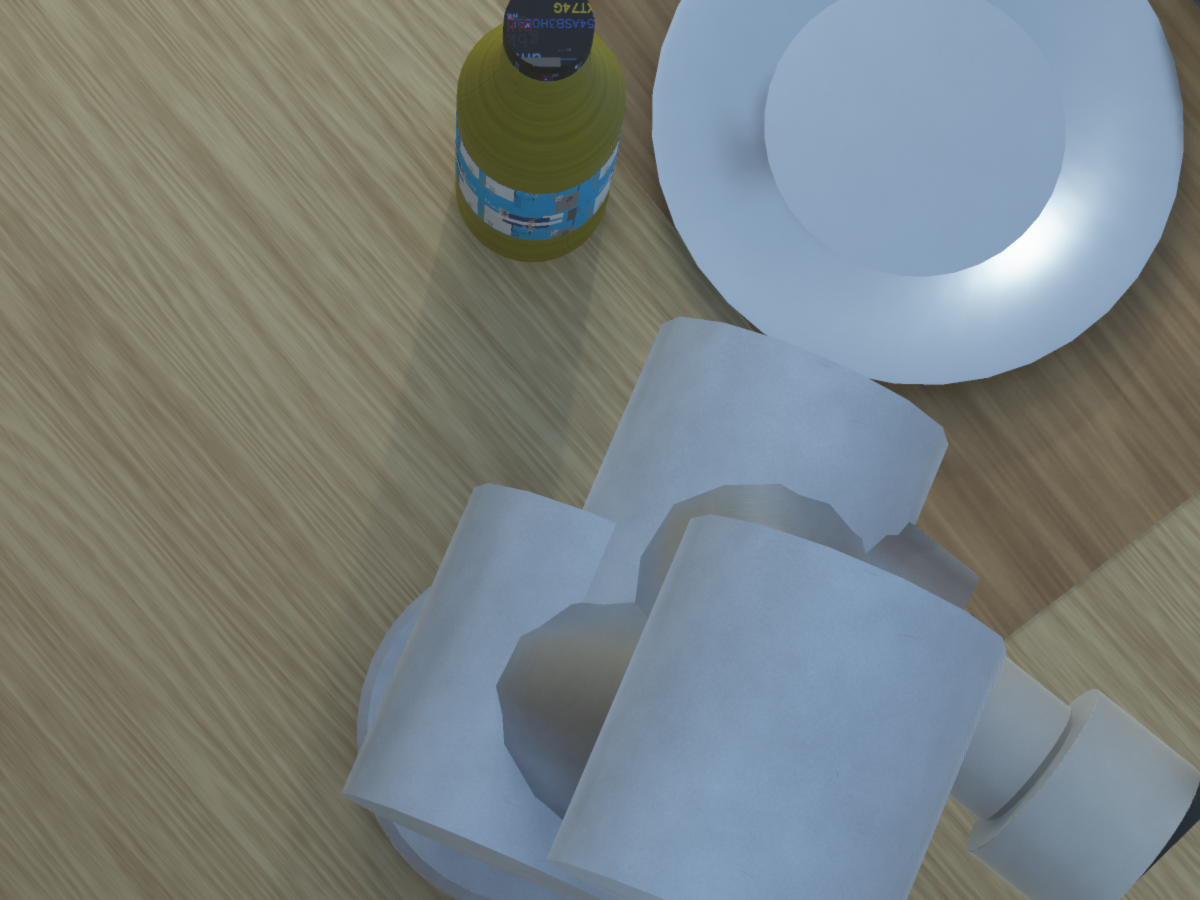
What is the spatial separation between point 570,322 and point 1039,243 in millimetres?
186

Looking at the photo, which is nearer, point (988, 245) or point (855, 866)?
point (855, 866)

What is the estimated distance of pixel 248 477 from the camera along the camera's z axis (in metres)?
1.389

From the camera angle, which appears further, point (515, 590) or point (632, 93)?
point (632, 93)

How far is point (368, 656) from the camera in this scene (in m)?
1.380

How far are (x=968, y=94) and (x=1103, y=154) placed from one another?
5.8 centimetres

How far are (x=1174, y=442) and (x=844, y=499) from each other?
0.910 ft

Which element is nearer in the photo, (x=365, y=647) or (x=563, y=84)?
(x=563, y=84)

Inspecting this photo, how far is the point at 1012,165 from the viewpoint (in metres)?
1.417

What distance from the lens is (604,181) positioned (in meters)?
1.330

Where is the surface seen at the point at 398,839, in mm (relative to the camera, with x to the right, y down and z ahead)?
(-75, 144, 1336)

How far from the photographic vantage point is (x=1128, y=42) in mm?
1418

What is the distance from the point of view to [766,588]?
3.476 ft

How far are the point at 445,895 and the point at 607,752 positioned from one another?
307 mm

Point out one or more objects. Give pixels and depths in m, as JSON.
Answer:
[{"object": "bottle", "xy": [538, 130], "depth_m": 1.245}]

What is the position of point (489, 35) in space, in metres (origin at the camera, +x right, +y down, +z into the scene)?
(-0.039, -0.146, 1.271)

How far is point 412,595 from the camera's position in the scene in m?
1.385

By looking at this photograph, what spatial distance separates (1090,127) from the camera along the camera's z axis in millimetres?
1417
